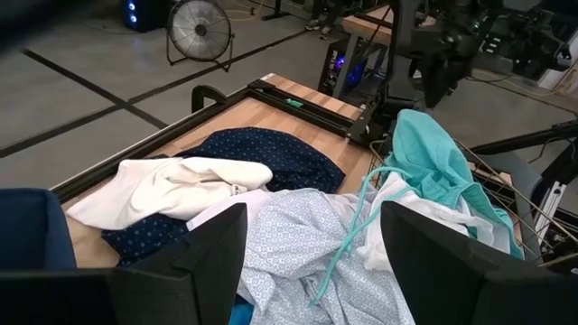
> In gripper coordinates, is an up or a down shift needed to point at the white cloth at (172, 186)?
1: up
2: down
2
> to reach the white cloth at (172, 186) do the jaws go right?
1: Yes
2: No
2
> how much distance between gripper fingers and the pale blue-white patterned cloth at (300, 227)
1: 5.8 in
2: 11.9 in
2
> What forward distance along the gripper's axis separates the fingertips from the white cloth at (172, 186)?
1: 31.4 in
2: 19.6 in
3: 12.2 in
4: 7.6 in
3
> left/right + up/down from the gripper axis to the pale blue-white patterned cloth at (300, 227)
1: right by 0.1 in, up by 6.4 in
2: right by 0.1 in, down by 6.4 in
2
